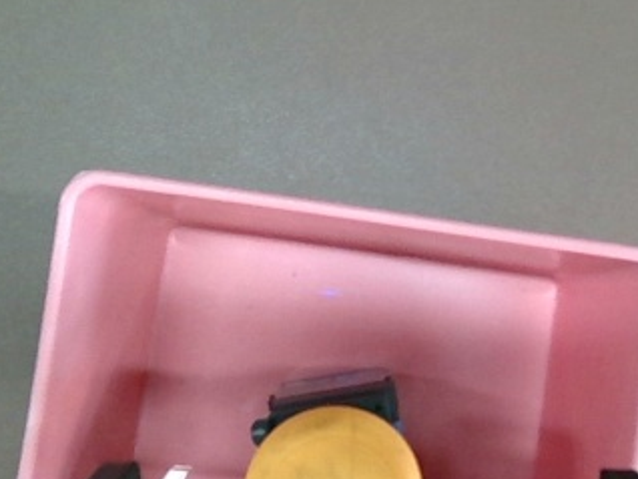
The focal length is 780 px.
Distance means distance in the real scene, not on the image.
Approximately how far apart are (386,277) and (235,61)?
0.279ft

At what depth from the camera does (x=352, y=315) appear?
25.2 centimetres

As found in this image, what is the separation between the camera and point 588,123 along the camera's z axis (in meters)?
0.249

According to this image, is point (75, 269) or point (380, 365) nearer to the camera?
point (75, 269)

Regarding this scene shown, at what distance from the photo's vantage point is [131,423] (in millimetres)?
249

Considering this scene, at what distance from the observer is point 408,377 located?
0.825 feet

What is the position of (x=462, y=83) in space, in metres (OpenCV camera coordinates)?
(0.048, -0.052, 0.251)

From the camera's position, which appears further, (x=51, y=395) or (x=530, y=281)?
(x=530, y=281)

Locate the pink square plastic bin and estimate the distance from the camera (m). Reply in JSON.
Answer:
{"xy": [602, 345], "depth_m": 0.209}

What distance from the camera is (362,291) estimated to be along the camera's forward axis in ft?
0.826

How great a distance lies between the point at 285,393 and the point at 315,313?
0.029 metres

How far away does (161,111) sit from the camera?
0.838 feet

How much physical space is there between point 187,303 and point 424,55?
111mm

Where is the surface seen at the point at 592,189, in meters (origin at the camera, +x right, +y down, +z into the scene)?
(0.091, -0.017, 0.249)

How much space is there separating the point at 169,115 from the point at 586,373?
0.498ft

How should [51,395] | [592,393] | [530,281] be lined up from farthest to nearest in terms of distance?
[530,281], [592,393], [51,395]

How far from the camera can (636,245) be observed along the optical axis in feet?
0.816

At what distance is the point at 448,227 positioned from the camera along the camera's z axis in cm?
19.2
